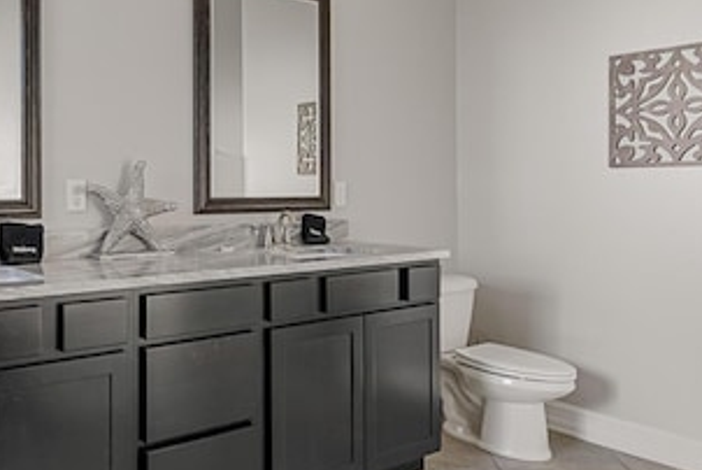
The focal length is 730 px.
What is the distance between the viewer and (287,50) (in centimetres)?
322

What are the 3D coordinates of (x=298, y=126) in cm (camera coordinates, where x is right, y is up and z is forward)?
(-25, 48, 327)

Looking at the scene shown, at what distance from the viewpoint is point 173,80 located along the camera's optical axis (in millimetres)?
2794

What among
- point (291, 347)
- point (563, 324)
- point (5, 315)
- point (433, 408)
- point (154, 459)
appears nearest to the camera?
point (5, 315)

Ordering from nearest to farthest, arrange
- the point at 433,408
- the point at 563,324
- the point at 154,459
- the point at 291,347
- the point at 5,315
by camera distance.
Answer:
the point at 5,315, the point at 154,459, the point at 291,347, the point at 433,408, the point at 563,324

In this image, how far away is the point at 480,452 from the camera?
3476mm

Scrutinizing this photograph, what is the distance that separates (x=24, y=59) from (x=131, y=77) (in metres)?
0.44

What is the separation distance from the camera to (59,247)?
8.00 ft

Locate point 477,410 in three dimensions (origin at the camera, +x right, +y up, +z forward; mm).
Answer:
(576, -837, 3633)

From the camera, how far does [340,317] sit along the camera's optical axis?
8.80ft

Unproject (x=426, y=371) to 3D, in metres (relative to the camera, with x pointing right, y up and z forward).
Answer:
(0.29, -0.55, 3.06)

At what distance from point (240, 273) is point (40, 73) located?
98cm

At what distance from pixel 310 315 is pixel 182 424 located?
62 cm

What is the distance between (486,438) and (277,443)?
136 cm

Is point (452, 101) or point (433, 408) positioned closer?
point (433, 408)

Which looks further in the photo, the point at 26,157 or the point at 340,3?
the point at 340,3

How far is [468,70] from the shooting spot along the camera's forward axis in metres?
4.12

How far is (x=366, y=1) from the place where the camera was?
3.63 metres

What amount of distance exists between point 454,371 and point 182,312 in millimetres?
1792

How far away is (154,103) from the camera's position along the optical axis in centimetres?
273

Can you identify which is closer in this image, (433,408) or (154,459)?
(154,459)

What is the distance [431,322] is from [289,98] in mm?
1134

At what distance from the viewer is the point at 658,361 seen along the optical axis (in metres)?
3.49
